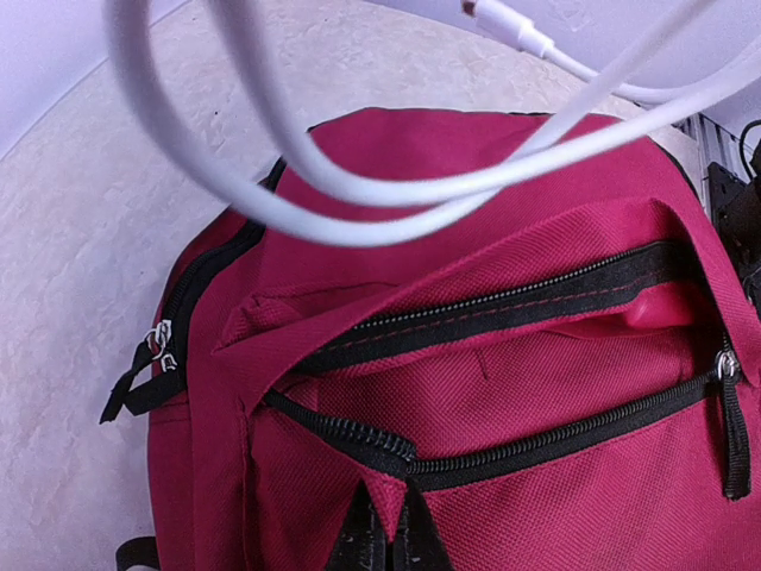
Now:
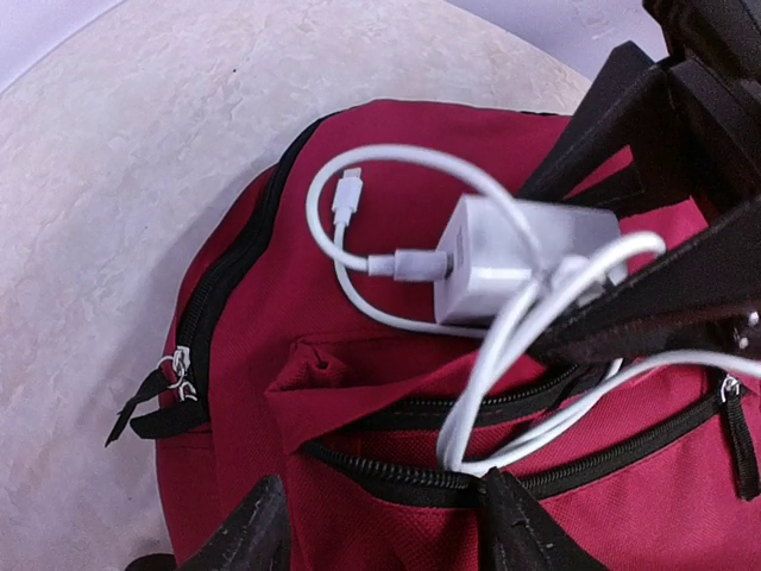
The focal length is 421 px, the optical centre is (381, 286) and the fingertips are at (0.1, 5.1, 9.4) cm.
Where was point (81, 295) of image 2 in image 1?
[87, 341]
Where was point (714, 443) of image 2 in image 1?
[701, 430]
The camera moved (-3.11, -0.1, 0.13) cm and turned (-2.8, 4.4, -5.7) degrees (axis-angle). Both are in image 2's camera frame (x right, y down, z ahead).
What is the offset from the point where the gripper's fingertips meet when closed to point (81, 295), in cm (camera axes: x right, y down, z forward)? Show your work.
Match in image 1: (87, 341)
Lens distortion: too large to triangulate
Depth by eye ~ 23.0 cm
Right of the camera ~ -19.9 cm
Down from the camera ~ 0.6 cm
Offset = (right, down, depth) - fingertips = (-19.9, 0.6, 23.0) - (0.1, 5.1, 9.4) = (-20.0, -4.5, 13.6) cm
Between the fingers? no
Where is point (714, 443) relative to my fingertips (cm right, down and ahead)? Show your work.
Match in image 1: (701, 430)
Lens distortion: too large to triangulate
Depth by eye ~ 12.5 cm
Right of the camera ~ 13.5 cm
Down from the camera ~ 6.4 cm
Offset = (right, down, depth) - fingertips = (13.5, 6.4, 12.5) - (0.1, 5.1, 9.4) = (13.4, 1.3, 3.1) cm
Between the fingers? no
